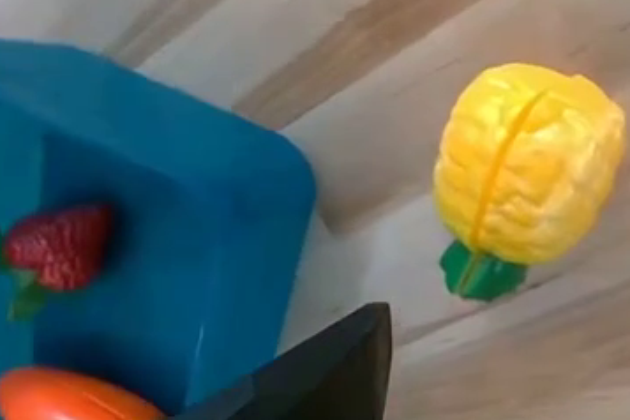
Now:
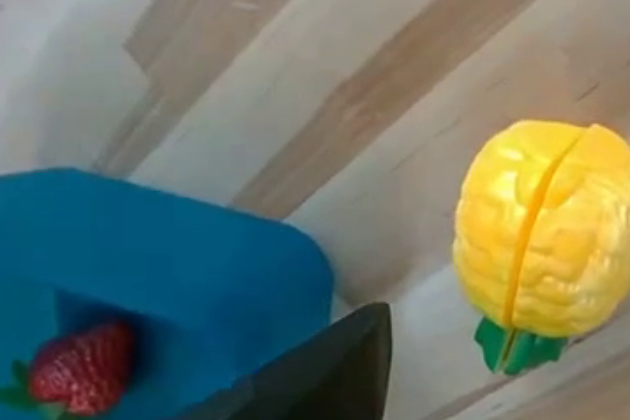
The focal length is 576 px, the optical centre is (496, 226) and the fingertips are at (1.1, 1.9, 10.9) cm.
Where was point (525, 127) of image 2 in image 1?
[516, 68]
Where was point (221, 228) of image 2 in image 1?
[219, 131]
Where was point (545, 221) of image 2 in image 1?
[521, 142]
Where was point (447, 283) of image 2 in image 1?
[423, 209]
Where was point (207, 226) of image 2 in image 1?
[206, 127]
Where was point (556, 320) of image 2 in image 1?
[518, 242]
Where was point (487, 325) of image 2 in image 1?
[456, 248]
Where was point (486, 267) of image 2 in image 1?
[462, 183]
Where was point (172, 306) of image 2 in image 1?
[159, 189]
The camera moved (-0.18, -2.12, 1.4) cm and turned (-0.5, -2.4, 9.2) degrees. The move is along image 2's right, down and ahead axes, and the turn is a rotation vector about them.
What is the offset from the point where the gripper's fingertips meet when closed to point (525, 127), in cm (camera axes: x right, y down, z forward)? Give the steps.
Same point in image 1: (516, 68)
Lens distortion: small
With the camera's turn undone = (516, 68) rotated by (0.5, 2.4, -9.2) degrees = (514, 59)
Parallax in y = 59 − 127 = -68 px
Pixels from centre = 59 − 226 = -167 px
Depth = (focal length × move down − pixels from centre × move ahead) ÷ parallax = (576 × (-2.12) − (-167) × 1.4) ÷ (-68) = (-1221.12 − (-233.8)) ÷ (-68) = -987.32 ÷ (-68) = 14.5 cm
Right of the camera = (x − centre x) × depth ÷ focal length = (525 − 496) × 14.5 ÷ 576 = 0.7 cm
Down from the camera = (y − centre y) × depth ÷ focal length = (127 − 226) × 14.5 ÷ 576 = -2.5 cm
From the fingertips = (right, down, depth) − fingertips = (0.7, -2.5, 14.5) − (1.1, 1.9, 10.9) = (-0.4, -4.4, 3.6) cm
Between the fingers? no
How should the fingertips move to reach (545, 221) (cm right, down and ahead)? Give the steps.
Same point in image 1: (521, 142)
Lens distortion: small
With the camera's turn undone = (521, 142) rotated by (0.5, 2.4, -9.2) degrees = (531, 132)
Parallax in y = 132 − 221 = -89 px
Pixels from centre = 132 − 226 = -94 px
Depth = (focal length × move down − pixels from centre × move ahead) ÷ parallax = (576 × (-2.12) − (-94) × 1.4) ÷ (-89) = (-1221.12 − (-131.6)) ÷ (-89) = -1089.52 ÷ (-89) = 12.2 cm
Right of the camera = (x − centre x) × depth ÷ focal length = (545 − 496) × 12.2 ÷ 576 = 1.0 cm
Down from the camera = (y − centre y) × depth ÷ focal length = (221 − 226) × 12.2 ÷ 576 = -0.1 cm
From the fingertips = (right, down, depth) − fingertips = (1.0, -0.1, 12.2) − (1.1, 1.9, 10.9) = (-0.1, -2.0, 1.3) cm
Between the fingers? no
